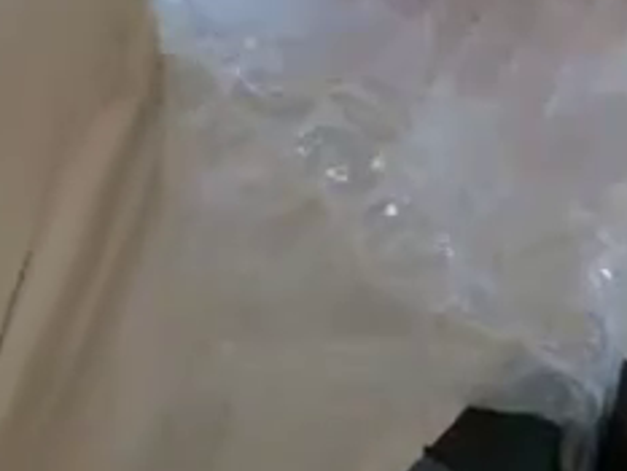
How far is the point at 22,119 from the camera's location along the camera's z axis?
0.617 ft

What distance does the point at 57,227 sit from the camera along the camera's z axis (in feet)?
0.572

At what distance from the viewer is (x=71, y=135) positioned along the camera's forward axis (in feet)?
0.604

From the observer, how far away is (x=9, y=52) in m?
0.197

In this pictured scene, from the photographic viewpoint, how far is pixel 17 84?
0.632 ft

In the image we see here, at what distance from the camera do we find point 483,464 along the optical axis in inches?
2.87

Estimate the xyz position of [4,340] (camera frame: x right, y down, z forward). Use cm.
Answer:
(-5.3, 1.9, 16.4)

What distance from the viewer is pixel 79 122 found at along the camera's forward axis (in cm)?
18.6

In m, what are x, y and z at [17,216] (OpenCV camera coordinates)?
(-0.055, -0.003, 0.176)

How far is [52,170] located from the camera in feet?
0.591

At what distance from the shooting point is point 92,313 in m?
0.168
